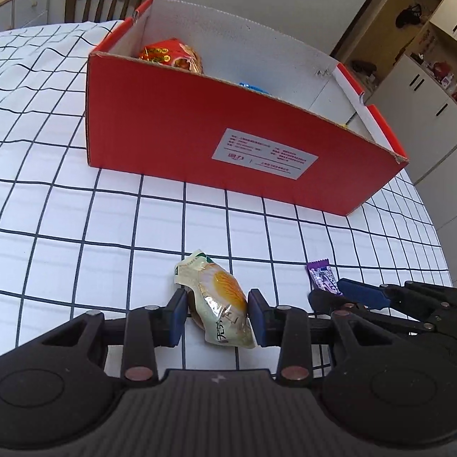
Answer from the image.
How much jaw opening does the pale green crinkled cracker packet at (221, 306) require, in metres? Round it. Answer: 0.03 m
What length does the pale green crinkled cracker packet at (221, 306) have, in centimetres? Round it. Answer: 7 cm
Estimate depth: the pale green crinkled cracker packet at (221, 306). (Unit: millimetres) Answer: 143 mm
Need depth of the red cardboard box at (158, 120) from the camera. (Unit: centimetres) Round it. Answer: 17 cm
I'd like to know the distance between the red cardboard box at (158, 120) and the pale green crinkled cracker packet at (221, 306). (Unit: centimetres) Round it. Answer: 13 cm
